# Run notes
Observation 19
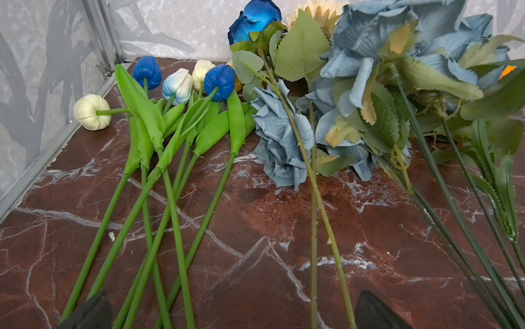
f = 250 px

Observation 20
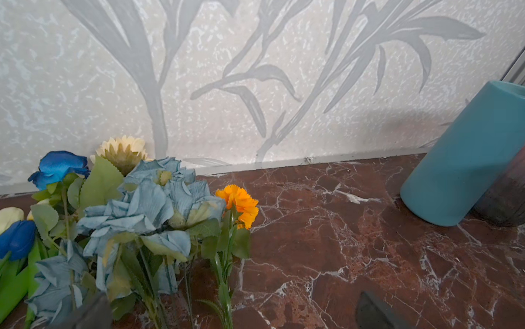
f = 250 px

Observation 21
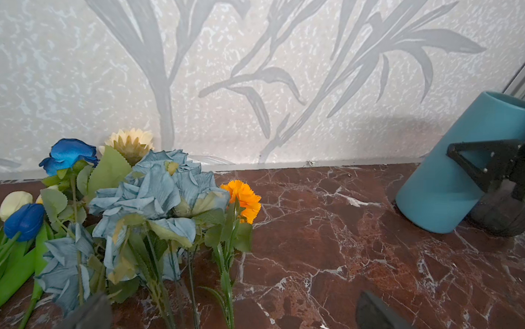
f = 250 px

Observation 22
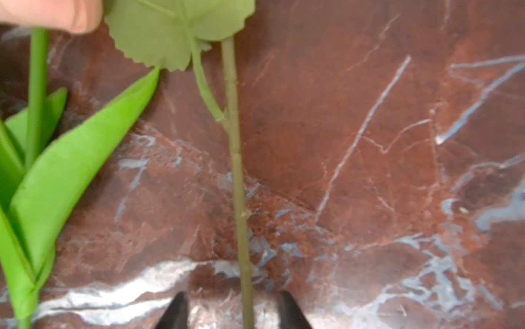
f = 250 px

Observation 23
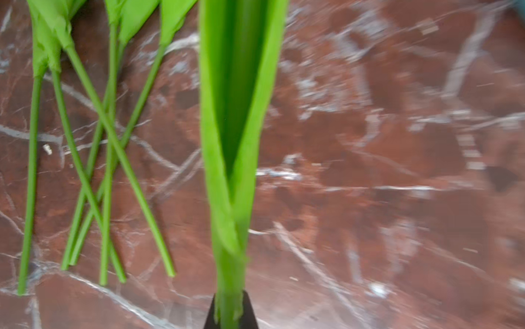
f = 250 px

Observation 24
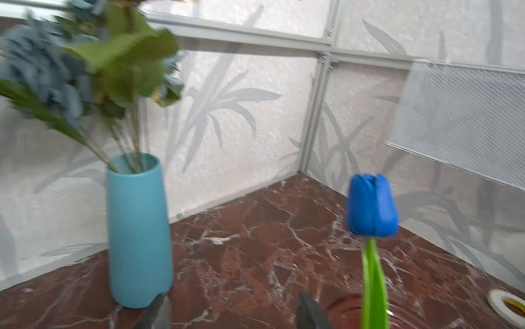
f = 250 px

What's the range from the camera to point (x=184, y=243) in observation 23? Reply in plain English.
The camera is 0.189 m from point (x=184, y=243) in observation 23.

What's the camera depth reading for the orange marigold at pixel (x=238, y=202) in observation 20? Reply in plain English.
0.348 m or so.

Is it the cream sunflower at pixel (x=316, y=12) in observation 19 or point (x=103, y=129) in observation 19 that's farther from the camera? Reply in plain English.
The cream sunflower at pixel (x=316, y=12) in observation 19 is more distant.

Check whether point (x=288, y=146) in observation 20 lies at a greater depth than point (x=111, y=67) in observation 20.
yes

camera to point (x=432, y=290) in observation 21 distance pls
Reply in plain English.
About 0.387 m.

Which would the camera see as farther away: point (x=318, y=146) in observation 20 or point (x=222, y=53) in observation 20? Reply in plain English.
point (x=318, y=146) in observation 20

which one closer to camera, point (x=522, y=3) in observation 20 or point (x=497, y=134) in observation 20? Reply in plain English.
The nearer one is point (x=497, y=134) in observation 20.

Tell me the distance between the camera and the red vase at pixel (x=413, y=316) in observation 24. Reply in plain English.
Its depth is about 0.463 m.

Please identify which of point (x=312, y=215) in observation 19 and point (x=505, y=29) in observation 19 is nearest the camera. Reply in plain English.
Point (x=312, y=215) in observation 19 is the nearer one.

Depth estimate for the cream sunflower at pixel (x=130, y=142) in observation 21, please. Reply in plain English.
The cream sunflower at pixel (x=130, y=142) in observation 21 sits about 0.373 m away.

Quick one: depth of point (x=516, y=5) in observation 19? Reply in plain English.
Close to 0.380 m.

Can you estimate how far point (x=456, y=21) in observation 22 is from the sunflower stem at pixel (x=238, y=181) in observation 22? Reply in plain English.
Somewhere around 0.087 m.

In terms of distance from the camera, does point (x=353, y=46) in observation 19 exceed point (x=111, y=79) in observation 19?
no

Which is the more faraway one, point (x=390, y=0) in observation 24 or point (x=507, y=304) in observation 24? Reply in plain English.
Point (x=390, y=0) in observation 24 is the more distant one.

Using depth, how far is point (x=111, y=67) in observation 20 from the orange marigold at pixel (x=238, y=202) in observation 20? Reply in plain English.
0.262 m or so.

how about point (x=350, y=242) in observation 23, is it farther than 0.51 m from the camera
no

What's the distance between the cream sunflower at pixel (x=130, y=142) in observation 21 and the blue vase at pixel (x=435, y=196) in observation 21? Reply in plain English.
Just about 0.510 m.

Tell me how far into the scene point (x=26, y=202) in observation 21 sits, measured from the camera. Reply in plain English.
0.299 m.

